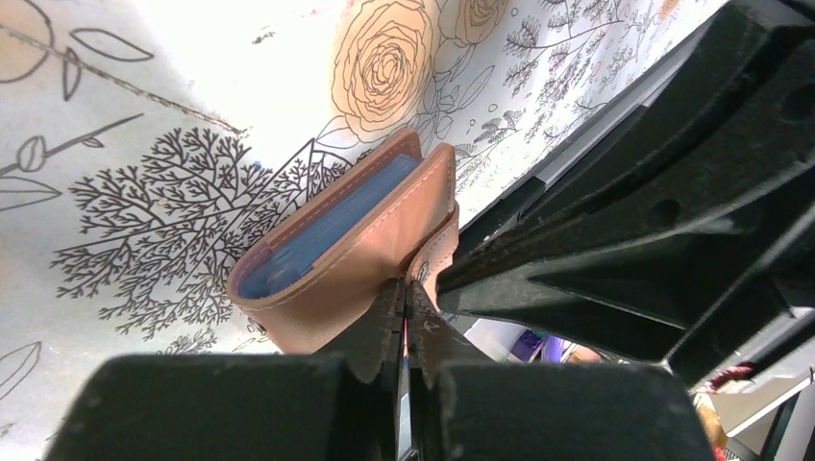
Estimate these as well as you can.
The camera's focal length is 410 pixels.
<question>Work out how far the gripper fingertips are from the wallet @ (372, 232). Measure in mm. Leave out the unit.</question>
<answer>37</answer>
